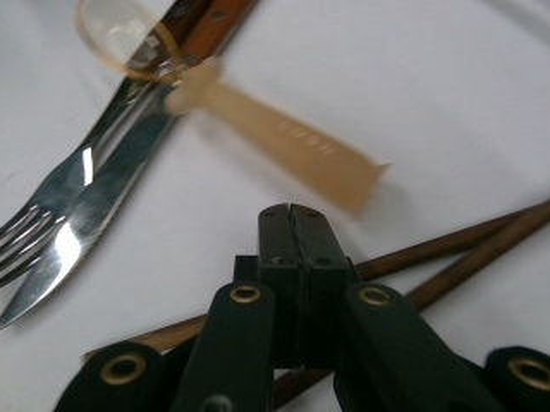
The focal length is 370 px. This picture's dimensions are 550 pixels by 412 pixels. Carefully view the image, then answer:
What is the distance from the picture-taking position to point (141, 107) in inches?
5.45

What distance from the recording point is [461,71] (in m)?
0.15

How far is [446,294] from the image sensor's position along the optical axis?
0.11 m

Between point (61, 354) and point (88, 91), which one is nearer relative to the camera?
point (61, 354)

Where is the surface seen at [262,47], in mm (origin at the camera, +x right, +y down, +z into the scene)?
(-6, -68, 160)

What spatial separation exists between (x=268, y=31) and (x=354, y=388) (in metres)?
0.15

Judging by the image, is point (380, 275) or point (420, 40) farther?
point (420, 40)

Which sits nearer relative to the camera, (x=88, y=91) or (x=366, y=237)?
(x=366, y=237)

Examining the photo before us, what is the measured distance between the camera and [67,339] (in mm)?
114

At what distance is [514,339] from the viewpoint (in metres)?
0.11

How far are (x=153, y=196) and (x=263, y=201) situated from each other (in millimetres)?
40

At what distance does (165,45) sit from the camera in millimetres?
150

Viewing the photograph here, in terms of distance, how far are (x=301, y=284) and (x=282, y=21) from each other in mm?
135

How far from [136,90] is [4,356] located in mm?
103

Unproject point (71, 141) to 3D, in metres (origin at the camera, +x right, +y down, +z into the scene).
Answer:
(-0.083, -0.026, 0.147)

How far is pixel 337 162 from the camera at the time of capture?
0.12m

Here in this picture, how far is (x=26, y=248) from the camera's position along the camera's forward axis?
0.12 metres
